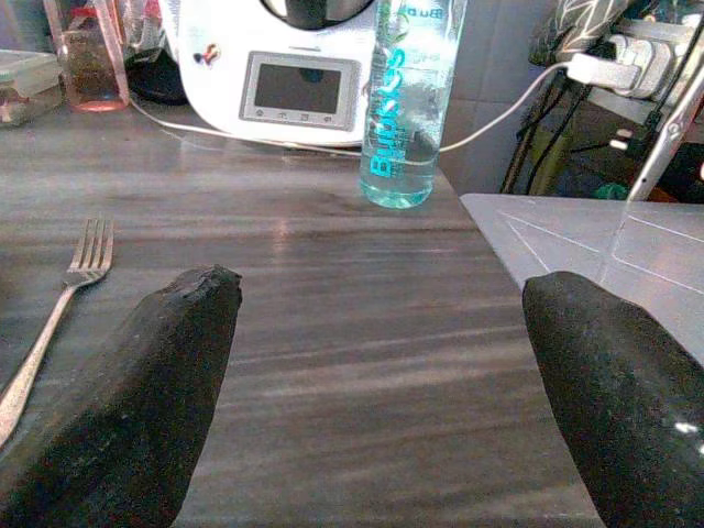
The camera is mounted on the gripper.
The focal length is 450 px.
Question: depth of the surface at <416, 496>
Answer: About 164 millimeters.

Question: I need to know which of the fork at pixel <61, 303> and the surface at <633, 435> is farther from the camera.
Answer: The fork at pixel <61, 303> is further.

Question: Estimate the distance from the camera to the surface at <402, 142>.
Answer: Somewhere near 350 millimeters.

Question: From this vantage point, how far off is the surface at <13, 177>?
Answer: Somewhere near 371 millimeters.

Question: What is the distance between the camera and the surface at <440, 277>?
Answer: That's 291 millimeters.

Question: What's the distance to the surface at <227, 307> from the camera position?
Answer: 91 millimeters, roughly.

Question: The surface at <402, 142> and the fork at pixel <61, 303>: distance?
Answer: Estimated: 255 millimeters.

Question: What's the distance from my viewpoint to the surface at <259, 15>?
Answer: That's 484 millimeters.

